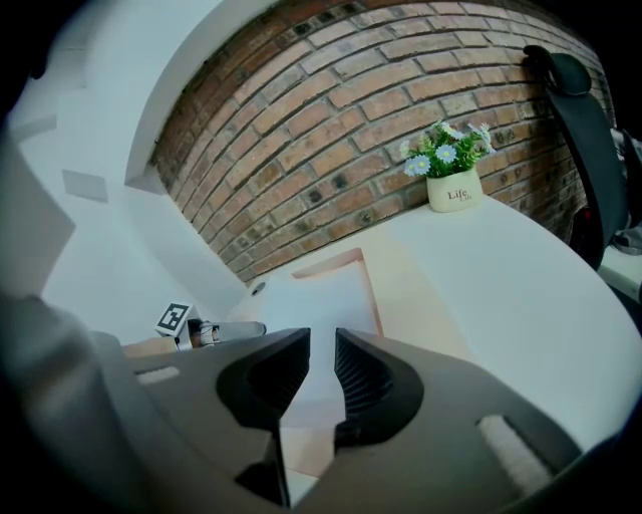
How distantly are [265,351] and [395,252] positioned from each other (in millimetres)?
187

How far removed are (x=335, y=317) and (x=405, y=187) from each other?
348 mm

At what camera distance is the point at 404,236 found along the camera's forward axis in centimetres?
29.5

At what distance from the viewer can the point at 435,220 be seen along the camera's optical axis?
0.274 meters

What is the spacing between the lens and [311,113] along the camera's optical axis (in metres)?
0.279

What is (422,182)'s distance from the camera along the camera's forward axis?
320mm

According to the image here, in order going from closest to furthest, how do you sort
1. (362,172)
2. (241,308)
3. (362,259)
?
(362,259)
(362,172)
(241,308)

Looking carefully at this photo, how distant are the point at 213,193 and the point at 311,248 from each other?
38.7cm

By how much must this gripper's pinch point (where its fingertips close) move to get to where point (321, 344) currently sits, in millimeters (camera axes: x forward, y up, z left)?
(90, -75, -5)

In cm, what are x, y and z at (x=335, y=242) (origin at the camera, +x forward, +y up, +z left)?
(46.3, 3.8, -3.9)

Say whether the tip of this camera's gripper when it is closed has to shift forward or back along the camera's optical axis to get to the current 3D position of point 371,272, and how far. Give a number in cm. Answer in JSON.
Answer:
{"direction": "forward", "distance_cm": 7.8}

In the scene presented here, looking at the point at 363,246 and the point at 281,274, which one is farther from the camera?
the point at 281,274

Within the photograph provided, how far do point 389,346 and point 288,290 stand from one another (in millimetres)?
340

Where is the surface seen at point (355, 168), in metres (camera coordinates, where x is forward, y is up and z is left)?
(0.337, 0.211, -0.079)

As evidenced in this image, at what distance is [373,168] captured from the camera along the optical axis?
1.080 ft

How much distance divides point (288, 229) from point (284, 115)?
1.026 feet

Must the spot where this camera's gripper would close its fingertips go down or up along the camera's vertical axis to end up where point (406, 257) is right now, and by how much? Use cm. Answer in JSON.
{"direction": "up", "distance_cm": 4.9}

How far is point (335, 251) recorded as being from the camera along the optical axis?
0.963 feet

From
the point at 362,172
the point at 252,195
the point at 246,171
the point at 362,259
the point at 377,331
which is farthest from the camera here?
the point at 252,195

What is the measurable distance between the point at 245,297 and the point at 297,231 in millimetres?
319

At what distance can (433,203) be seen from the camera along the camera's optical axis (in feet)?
0.953

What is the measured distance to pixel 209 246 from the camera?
0.565 metres

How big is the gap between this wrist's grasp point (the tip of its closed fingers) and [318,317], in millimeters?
159

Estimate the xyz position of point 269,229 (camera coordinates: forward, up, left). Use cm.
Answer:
(47.4, 8.2, 17.4)

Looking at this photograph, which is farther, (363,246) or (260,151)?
(260,151)

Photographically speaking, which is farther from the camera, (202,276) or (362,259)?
(202,276)

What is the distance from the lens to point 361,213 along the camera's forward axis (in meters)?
0.398
